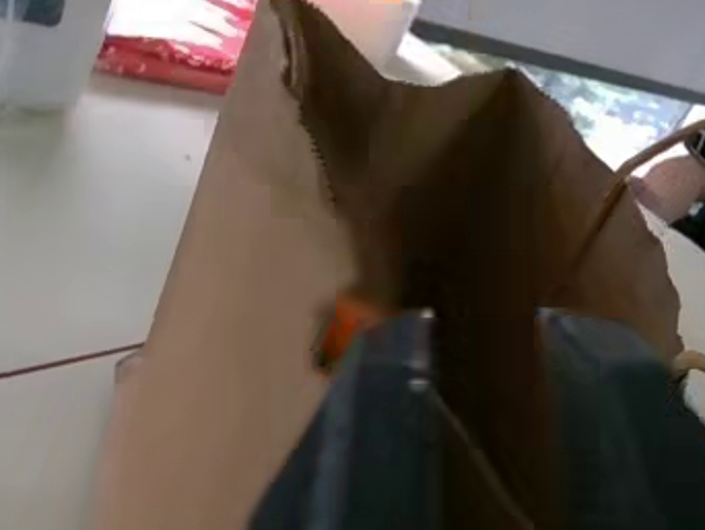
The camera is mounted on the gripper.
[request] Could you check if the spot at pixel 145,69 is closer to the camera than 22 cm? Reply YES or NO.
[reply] NO
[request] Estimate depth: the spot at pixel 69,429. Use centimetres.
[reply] 26.8 cm
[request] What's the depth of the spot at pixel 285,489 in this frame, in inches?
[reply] 2.8 in
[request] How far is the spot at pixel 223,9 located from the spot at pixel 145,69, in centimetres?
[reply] 13.6 cm
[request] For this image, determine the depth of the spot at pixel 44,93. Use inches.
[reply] 16.6 in
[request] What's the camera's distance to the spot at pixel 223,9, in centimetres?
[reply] 61.9 cm
